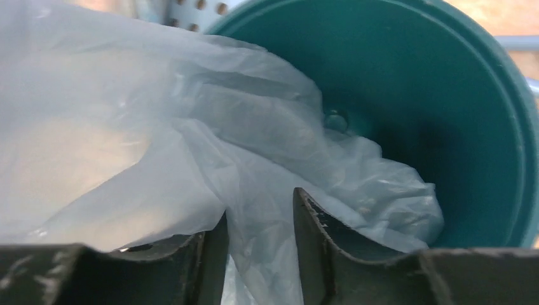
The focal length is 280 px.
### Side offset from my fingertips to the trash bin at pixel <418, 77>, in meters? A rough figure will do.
Right by 0.13 m.

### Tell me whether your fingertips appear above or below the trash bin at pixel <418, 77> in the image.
Below.

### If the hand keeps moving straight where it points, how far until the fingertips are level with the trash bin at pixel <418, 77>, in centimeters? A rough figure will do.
About 11 cm.

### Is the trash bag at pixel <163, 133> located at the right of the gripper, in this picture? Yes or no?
No.

